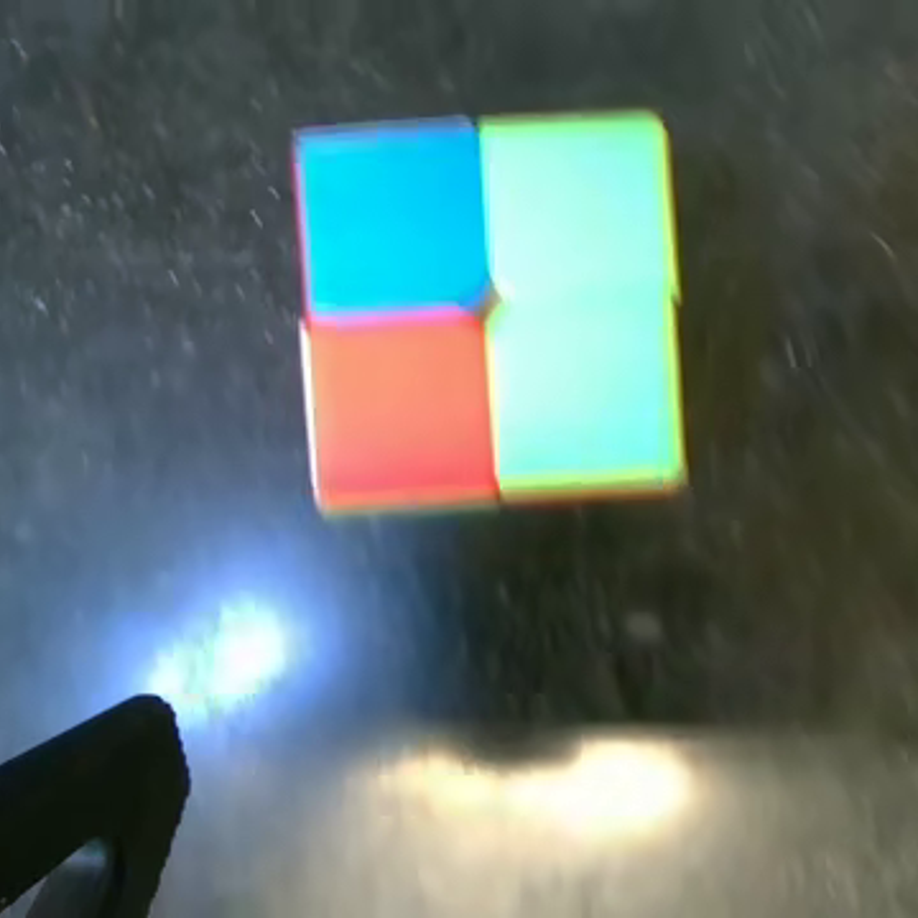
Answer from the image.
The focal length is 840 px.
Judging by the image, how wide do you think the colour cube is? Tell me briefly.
The colour cube measures 4.9 centimetres across.
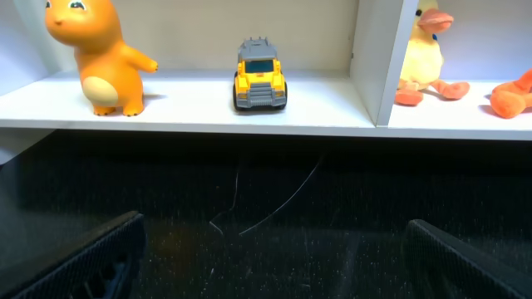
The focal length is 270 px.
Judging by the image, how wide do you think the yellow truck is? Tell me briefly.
The yellow truck measures 5.5 centimetres across.
